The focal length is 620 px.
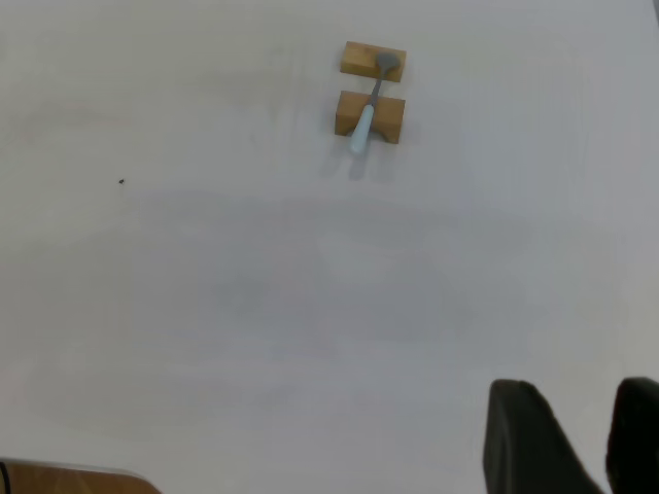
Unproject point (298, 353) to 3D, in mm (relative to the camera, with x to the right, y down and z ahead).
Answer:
(-21, 80, 497)

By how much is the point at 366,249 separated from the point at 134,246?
20.0 centimetres

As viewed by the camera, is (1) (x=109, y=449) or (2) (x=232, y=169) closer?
(1) (x=109, y=449)

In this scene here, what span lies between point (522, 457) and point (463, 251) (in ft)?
1.532

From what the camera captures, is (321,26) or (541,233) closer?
(541,233)

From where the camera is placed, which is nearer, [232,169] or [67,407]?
[67,407]

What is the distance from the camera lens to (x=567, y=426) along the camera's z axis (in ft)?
1.565

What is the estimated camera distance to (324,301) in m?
0.520

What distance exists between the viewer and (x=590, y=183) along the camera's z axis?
23.24 inches

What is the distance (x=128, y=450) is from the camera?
45.7 centimetres

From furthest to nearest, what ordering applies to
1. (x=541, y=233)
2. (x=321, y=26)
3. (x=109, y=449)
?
(x=321, y=26) > (x=541, y=233) > (x=109, y=449)

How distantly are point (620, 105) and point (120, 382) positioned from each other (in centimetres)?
54.2

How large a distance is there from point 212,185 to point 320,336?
0.176 meters

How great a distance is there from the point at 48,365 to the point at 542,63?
1.821ft

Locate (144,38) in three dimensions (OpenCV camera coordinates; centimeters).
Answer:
(-18.7, -22.4, 66.0)

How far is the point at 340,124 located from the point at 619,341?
31.1 centimetres

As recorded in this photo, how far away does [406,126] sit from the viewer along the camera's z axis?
2.024 feet

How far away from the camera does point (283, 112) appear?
2.030ft

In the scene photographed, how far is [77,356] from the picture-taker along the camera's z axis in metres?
0.490

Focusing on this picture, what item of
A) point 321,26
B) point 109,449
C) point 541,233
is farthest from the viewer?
point 321,26

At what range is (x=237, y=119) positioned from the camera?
2.008 ft

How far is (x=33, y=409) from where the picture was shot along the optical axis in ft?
1.539

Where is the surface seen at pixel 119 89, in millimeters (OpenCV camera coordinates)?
(-202, -162, 625)
